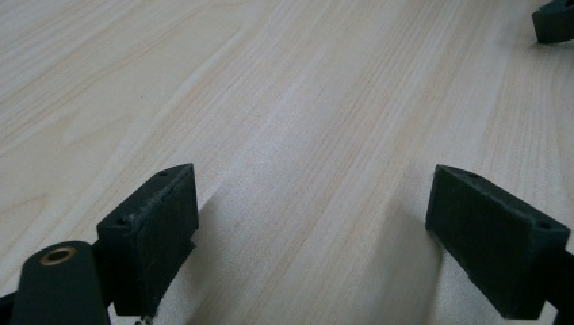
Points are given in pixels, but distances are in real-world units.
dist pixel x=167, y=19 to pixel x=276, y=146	9.8 centimeters
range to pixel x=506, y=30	15.3 centimeters
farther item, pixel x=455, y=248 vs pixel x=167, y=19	pixel x=167, y=19
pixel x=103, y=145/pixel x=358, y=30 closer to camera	pixel x=103, y=145
